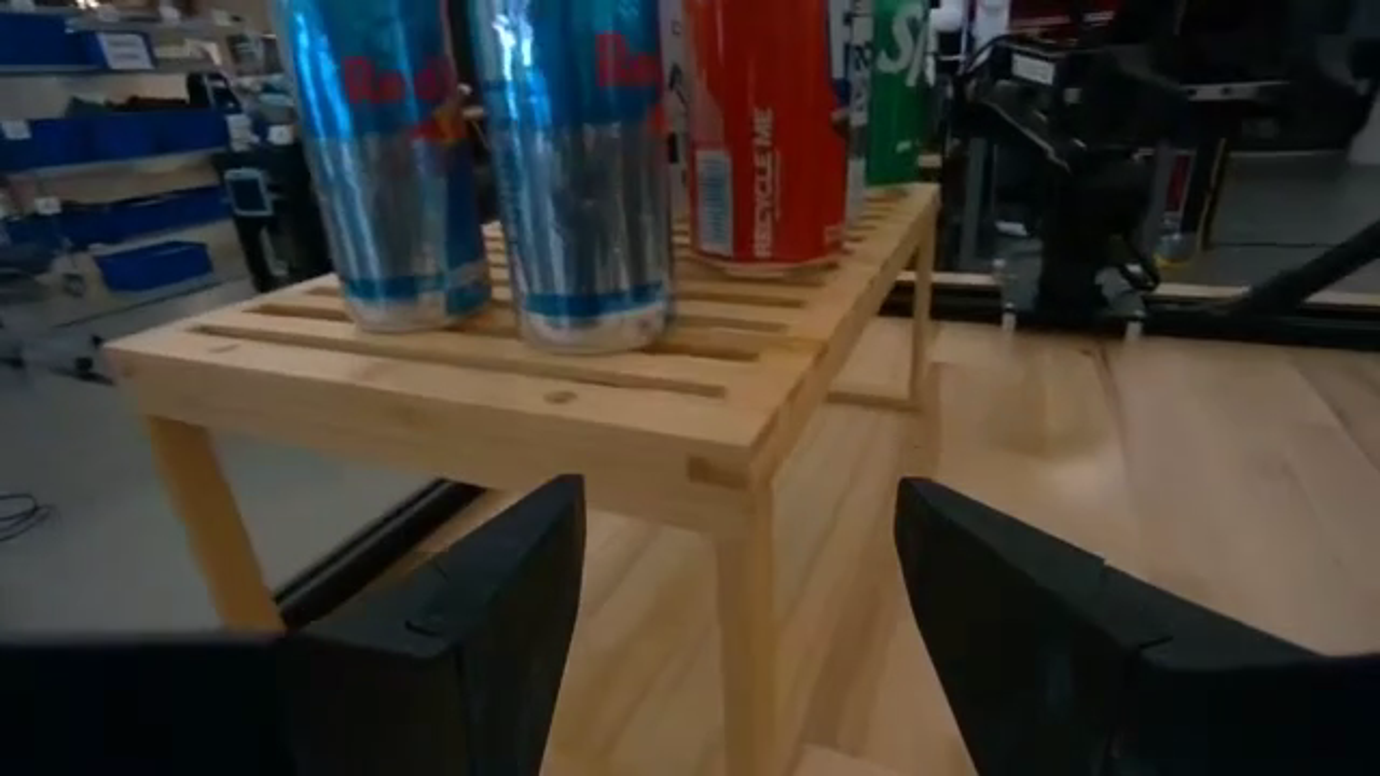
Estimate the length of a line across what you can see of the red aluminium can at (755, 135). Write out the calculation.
Physical size ≈ 5.8 cm
Edges: (691, 137), (846, 134)
Size in pixels = √((846 - 691)² + (137 - 134)²) = 155 px
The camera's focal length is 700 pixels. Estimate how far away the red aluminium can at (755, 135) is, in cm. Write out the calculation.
Depth = focal length × physical size / size in pixels = 700 × 5.8 / 155 = 26.2 cm
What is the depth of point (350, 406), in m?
0.20
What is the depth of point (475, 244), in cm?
25.0
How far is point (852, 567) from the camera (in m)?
0.37
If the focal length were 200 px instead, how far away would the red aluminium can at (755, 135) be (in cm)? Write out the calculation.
Depth = focal length × physical size / size in pixels = 200 × 5.8 / 155 = 7.5 cm
